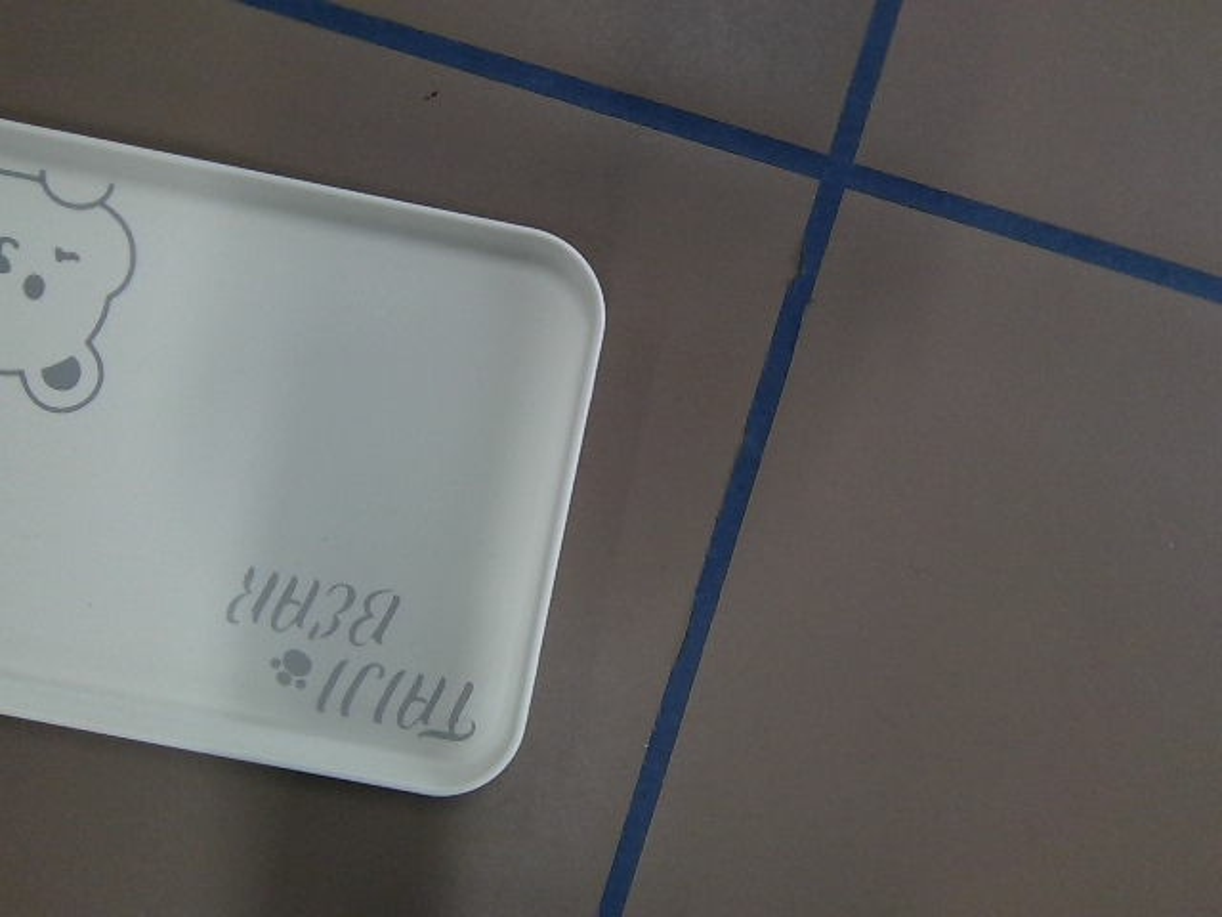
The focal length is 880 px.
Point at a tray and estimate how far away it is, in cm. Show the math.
Pixel: (294, 402)
Endpoints: (200, 749), (309, 185)
Size in pixels = √((309 - 200)² + (749 - 185)²) = 574 px
Real size ≈ 22.5 cm
Depth = focal length × real size / size in pixels = 880 × 22.5 / 574 = 34.5 cm
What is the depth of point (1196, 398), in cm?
35.7
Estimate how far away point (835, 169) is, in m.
0.35
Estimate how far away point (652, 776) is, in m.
0.36
